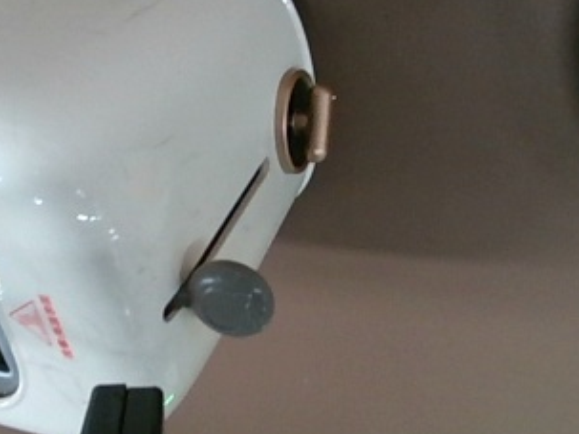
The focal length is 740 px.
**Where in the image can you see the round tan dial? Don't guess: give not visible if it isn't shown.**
(300, 121)

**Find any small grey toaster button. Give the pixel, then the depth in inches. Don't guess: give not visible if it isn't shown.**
(234, 299), 8 inches

